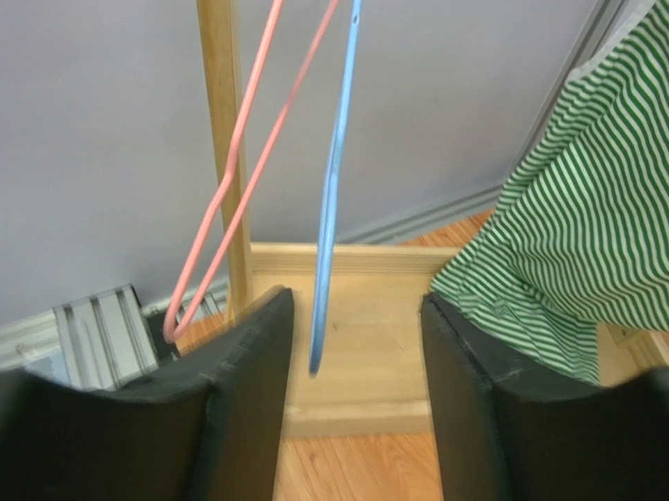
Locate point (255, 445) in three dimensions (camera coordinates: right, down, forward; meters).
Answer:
(-0.016, 0.041, 0.095)

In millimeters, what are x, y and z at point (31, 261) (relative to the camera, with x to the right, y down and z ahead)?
(-328, 12, 504)

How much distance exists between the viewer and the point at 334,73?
20.17 inches

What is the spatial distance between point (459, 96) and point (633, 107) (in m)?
0.245

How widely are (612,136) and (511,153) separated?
1.205ft

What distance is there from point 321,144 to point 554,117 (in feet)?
0.967

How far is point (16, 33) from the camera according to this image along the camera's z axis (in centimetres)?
34.9

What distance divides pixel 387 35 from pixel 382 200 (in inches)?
11.25

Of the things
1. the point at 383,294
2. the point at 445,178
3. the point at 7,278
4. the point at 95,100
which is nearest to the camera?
the point at 95,100

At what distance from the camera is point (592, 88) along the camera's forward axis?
485mm

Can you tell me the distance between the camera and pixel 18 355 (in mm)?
530

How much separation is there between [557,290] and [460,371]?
0.520 metres

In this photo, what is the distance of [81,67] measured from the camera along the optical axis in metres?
0.386

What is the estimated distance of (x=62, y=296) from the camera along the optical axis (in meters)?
0.562

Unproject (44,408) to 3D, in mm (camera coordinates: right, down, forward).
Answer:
(-24, 13, 39)

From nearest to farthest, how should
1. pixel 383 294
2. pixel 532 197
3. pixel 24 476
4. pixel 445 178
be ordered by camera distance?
pixel 24 476 → pixel 532 197 → pixel 383 294 → pixel 445 178

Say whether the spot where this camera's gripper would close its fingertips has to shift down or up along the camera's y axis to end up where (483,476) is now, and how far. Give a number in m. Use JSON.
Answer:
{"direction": "down", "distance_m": 0.021}

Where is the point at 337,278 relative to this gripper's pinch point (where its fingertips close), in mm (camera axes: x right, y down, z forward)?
(-2, 23, 491)

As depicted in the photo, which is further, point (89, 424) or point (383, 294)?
point (383, 294)

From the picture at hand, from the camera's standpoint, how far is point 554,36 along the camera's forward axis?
654mm

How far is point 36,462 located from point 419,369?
560 millimetres

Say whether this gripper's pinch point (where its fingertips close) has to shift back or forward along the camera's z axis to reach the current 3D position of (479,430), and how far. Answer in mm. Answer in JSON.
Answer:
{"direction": "back", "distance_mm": 75}

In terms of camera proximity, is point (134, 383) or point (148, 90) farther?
point (148, 90)

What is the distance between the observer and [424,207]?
812 millimetres

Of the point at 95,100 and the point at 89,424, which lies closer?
the point at 89,424

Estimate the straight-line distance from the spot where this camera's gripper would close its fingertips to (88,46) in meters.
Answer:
0.360

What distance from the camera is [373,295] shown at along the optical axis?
62.9 centimetres
